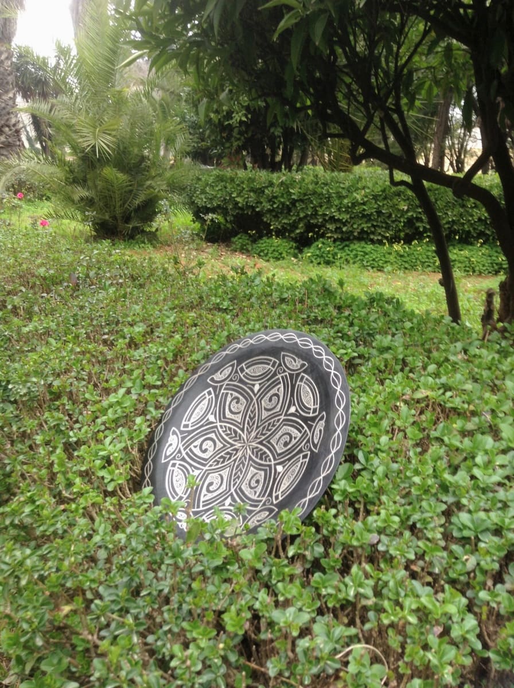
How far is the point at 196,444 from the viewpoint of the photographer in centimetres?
200

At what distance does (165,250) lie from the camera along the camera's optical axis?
6672 mm

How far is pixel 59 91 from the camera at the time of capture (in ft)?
27.7

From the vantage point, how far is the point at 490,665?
114cm

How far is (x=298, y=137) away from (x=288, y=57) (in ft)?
24.6

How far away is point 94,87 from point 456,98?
6140mm

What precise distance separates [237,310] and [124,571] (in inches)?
81.4

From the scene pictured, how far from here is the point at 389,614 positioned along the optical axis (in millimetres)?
1093

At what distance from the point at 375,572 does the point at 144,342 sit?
202cm

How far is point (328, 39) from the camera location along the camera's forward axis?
220 centimetres

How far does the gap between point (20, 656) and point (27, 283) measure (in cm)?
343

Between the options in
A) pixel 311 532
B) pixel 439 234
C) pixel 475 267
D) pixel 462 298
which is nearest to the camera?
pixel 311 532

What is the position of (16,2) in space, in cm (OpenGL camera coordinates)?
(-572, 811, -1238)

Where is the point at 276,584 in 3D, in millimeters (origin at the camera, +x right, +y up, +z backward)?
(46, -580, -1257)

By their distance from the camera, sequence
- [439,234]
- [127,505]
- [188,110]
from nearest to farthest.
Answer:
[127,505] → [439,234] → [188,110]

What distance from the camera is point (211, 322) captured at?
3025 mm

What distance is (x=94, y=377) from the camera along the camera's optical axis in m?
2.55

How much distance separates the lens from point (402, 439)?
172 centimetres

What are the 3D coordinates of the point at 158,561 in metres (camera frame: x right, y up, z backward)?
(-0.25, -0.56, -1.34)

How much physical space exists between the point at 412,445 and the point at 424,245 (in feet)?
23.5

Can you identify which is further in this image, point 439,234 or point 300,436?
point 439,234

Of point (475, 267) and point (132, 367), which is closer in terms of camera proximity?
point (132, 367)

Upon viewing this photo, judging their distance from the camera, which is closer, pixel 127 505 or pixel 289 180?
pixel 127 505
